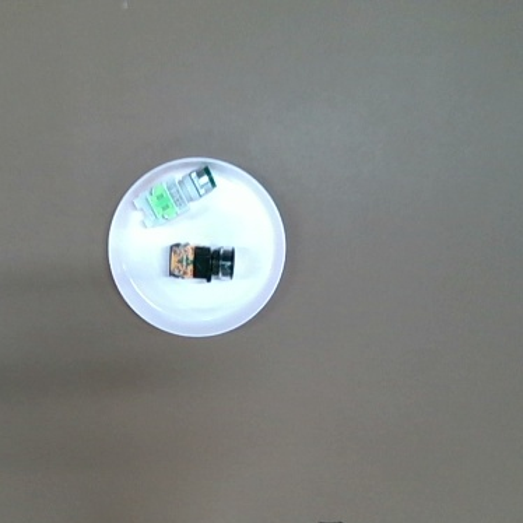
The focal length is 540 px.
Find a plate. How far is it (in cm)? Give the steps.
Pixel: (238, 216)
Edge pixels: (196, 158), (196, 336)
Apparent span = 336 - 158 = 178 px
True span ≈ 18.4 cm
Distance from the camera = focal length · true span / apparent span = 540 · 18.4 / 178 = 55.8 cm
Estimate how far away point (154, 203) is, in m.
0.54
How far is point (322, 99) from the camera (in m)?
0.54
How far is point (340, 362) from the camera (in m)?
0.61
